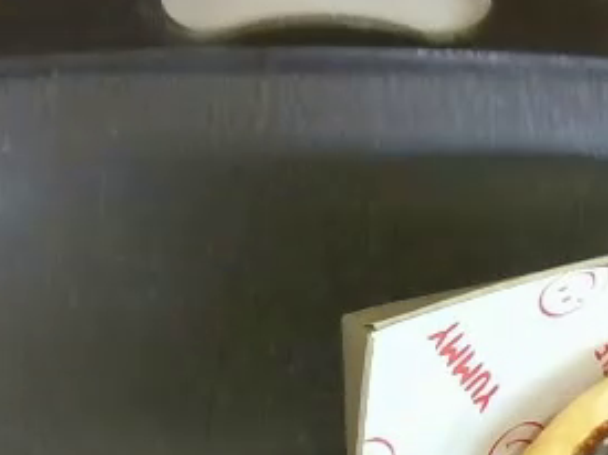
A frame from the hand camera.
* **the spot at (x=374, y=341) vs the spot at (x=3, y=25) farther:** the spot at (x=3, y=25)
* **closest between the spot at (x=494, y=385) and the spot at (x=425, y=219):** the spot at (x=494, y=385)
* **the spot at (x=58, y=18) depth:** 200 mm
